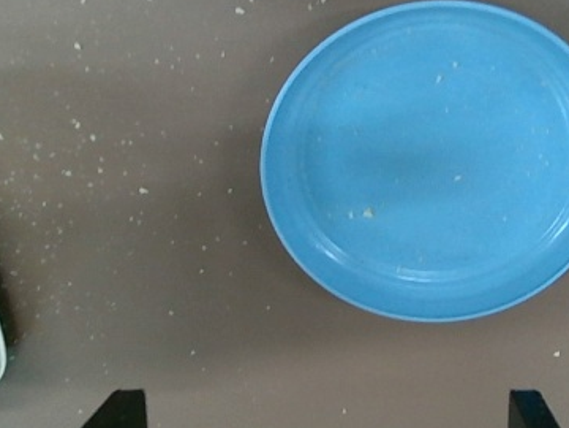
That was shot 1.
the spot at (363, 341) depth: 43.2 centimetres
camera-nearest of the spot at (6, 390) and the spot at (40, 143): the spot at (40, 143)
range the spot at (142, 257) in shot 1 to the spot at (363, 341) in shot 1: 15.9 centimetres
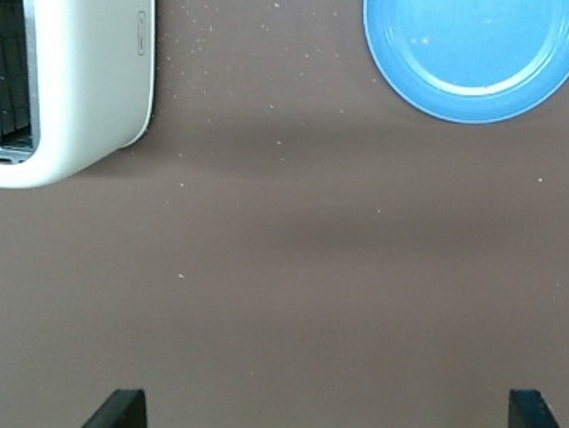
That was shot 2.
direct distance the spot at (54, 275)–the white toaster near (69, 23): 34.1 centimetres
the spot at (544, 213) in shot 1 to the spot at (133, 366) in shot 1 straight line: 30.7 centimetres
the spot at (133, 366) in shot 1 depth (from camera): 46.7 centimetres
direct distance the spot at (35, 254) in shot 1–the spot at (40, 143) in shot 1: 8.1 centimetres
